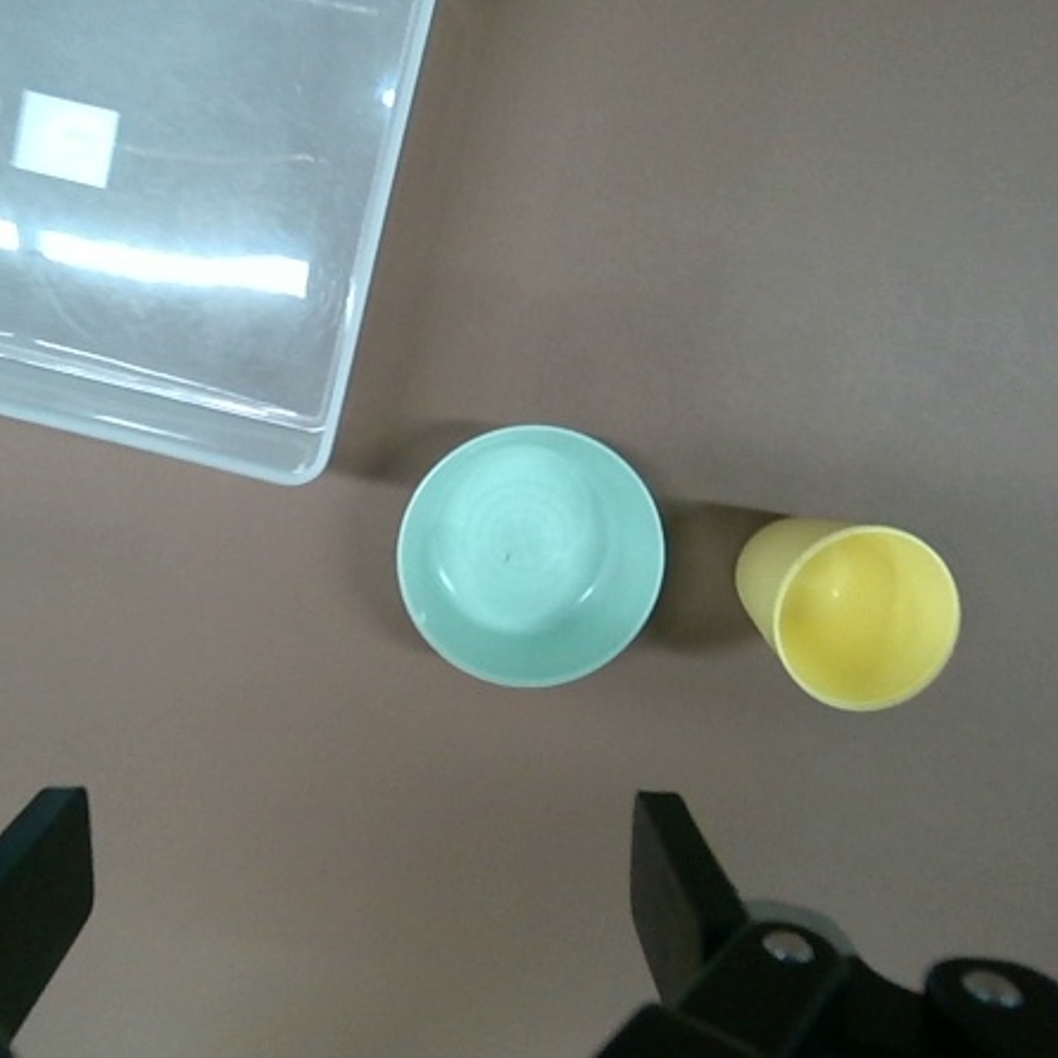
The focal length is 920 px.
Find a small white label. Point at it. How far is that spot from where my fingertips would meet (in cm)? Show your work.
Where the fingertips would meet: pixel (361, 846), depth ≈ 16.4 cm
Small white label: pixel (65, 141), depth ≈ 43.0 cm
Ahead = object depth - fingertip depth = 43.0 - 16.4 = 26.6 cm
Right of the fingertips ≈ -15.6 cm
Down from the fingertips ≈ -23.0 cm
Total distance = √(ahead² + right² + down²) = √(26.6² + (-15.6)² + (-23.0)²) = 38.5 cm
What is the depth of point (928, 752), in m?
0.470
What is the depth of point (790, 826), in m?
0.478
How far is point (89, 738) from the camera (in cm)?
47.8
